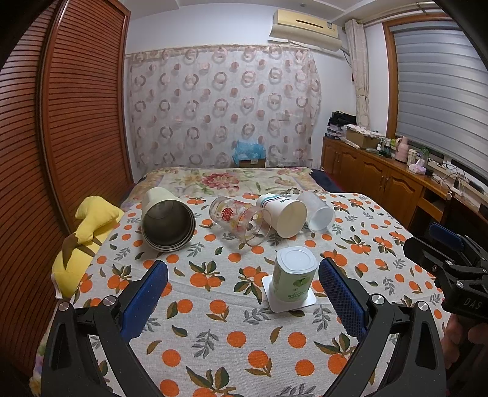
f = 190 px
After rotating the frame by 180°, which direction from the translucent plastic cup at (239, 218), left or right, would you look to find the yellow plush toy at (100, 216)?
Answer:
right
If we cropped this photo down to only its left half, would the yellow plush toy at (100, 216) still be in it?
Answer:
yes
